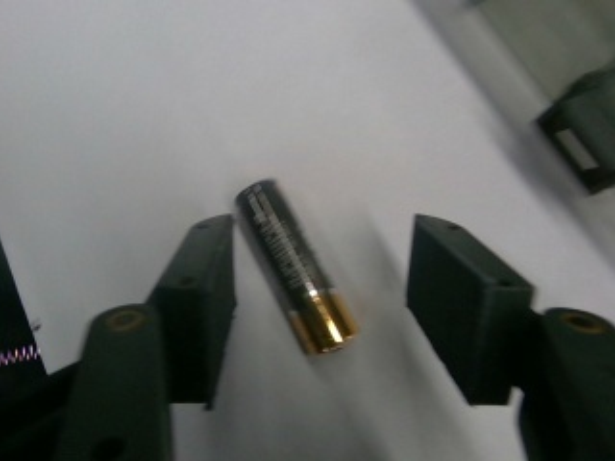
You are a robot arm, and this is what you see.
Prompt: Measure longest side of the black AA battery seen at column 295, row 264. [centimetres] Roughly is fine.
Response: 5cm

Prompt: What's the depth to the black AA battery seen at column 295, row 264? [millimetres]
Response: 111mm

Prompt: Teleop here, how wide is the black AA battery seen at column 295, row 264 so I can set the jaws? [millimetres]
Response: 13mm

